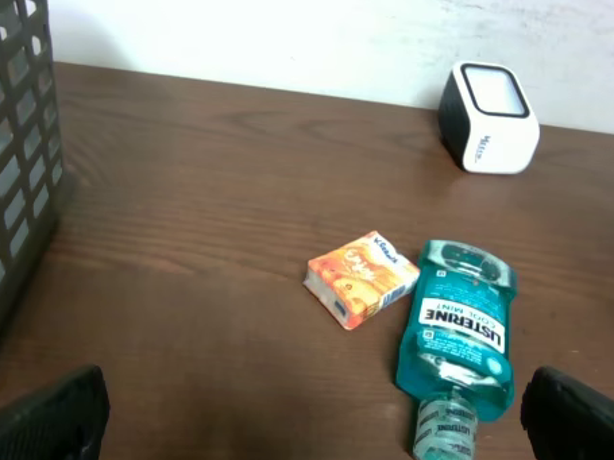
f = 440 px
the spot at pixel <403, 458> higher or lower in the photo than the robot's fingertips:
Lower.
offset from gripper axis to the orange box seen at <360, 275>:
Right 0.035m, then down 0.092m.
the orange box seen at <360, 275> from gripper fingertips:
0.223m.
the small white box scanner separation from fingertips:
0.449m.
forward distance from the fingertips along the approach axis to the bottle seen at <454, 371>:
0.125m.
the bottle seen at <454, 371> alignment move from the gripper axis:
Right 0.083m, then down 0.112m.
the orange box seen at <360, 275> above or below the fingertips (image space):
Above.
